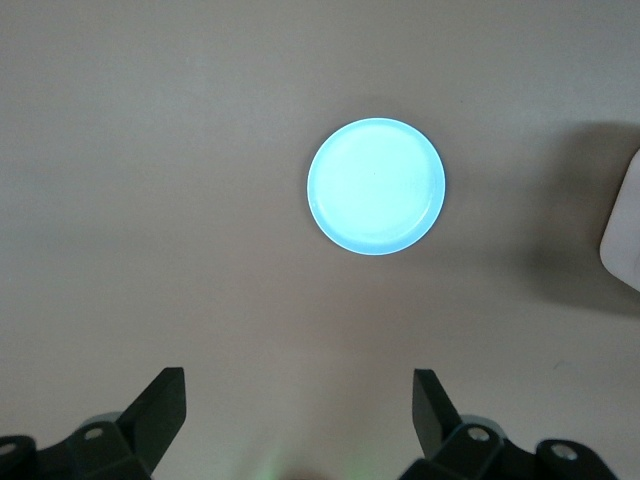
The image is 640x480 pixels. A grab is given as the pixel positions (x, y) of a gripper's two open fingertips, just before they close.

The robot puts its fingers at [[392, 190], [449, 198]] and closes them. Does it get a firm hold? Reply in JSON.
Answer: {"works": true}

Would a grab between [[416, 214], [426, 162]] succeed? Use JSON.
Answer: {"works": false, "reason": "too_narrow"}

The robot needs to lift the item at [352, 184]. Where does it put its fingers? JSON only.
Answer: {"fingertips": [[306, 213], [366, 191]]}

